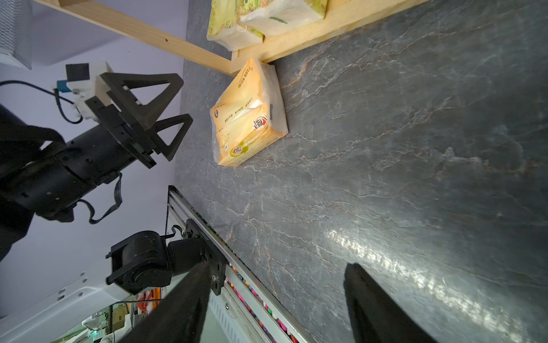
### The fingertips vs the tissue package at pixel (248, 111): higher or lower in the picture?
The fingertips are lower in the picture.

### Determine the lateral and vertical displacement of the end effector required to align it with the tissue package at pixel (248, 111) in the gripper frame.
To center the tissue package at pixel (248, 111) on the tool axis, the gripper moves 0.035 m to the left and 0.039 m up.

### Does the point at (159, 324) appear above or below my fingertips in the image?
In the image, the point at (159, 324) is below the fingertips.

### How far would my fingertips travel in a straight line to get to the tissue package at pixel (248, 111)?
The tissue package at pixel (248, 111) is 0.190 m away.

